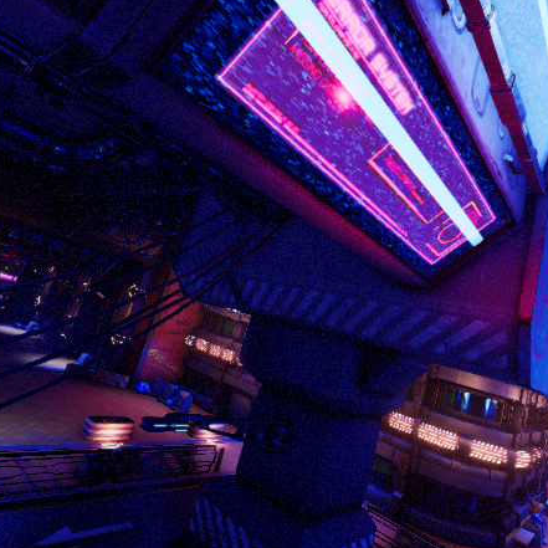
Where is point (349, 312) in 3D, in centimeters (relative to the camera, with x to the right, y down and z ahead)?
(134, 66, 688)

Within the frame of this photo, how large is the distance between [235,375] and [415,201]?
2750cm

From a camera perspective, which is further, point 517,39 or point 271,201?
point 271,201

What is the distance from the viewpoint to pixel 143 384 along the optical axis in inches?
1207

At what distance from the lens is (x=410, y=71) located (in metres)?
2.86

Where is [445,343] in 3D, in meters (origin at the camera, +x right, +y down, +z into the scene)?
(2.57, 1.03, 5.82)

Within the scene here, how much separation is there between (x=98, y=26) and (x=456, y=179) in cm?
346

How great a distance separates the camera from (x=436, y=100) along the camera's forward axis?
10.3 ft

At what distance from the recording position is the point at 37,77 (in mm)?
5659

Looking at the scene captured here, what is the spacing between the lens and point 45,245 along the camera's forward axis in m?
30.4

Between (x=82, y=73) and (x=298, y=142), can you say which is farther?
(x=298, y=142)

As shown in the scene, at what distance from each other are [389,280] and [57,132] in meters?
12.0

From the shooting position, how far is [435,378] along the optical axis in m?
20.4

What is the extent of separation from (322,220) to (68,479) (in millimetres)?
15161

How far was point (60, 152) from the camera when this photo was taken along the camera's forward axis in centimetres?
1279

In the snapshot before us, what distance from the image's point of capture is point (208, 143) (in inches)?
116

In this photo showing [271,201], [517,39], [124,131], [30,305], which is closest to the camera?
[517,39]

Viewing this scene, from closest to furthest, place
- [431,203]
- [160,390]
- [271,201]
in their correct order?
[431,203] → [271,201] → [160,390]

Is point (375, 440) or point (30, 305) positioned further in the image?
point (30, 305)

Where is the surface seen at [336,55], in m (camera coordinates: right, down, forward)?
(0.43, -1.48, 2.60)

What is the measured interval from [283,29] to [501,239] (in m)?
4.25

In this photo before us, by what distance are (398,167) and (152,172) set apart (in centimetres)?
1658

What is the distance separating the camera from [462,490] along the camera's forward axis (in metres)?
19.1
